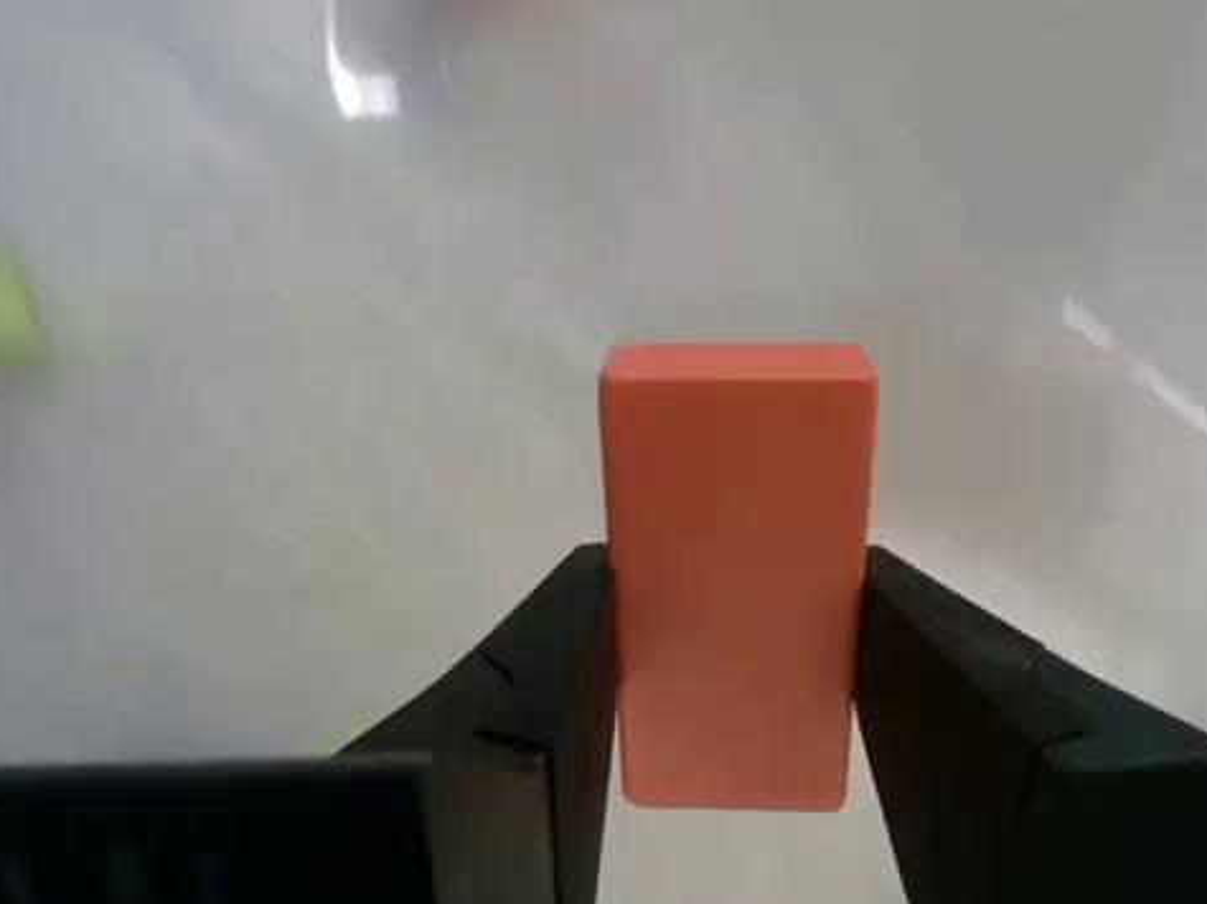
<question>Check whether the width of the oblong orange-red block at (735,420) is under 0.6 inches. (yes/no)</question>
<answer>no</answer>
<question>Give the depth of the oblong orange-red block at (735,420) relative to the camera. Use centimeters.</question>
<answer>~8.6 centimeters</answer>
